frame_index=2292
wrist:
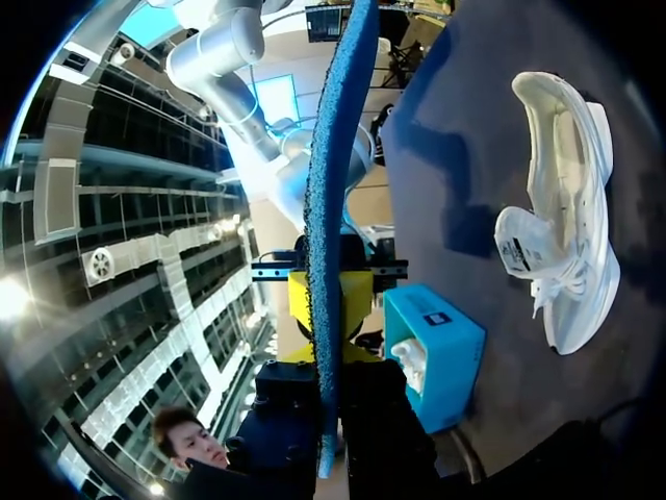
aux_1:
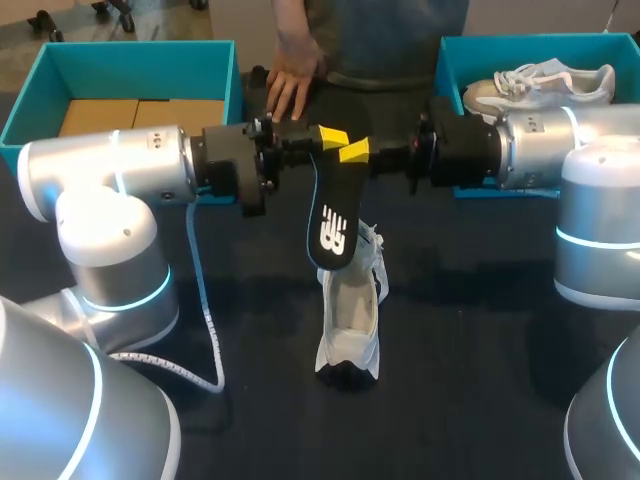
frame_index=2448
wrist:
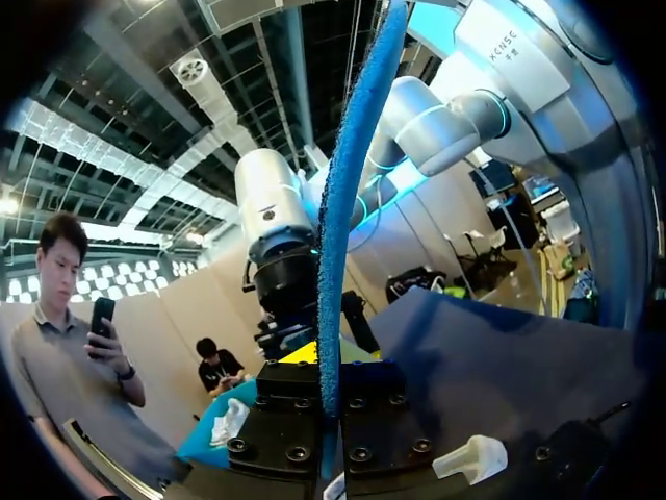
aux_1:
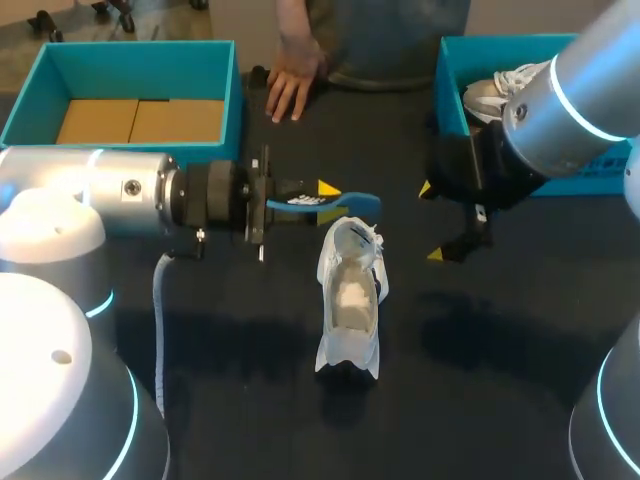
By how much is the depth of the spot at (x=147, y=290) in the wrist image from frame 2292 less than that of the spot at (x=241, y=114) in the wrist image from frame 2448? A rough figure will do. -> 2 ft
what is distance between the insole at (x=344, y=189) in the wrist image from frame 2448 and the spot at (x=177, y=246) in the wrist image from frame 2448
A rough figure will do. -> 25 ft
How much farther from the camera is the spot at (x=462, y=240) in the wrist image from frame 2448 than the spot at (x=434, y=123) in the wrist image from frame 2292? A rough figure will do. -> 4 ft
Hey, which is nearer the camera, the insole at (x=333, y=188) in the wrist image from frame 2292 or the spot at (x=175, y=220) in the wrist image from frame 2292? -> the insole at (x=333, y=188) in the wrist image from frame 2292
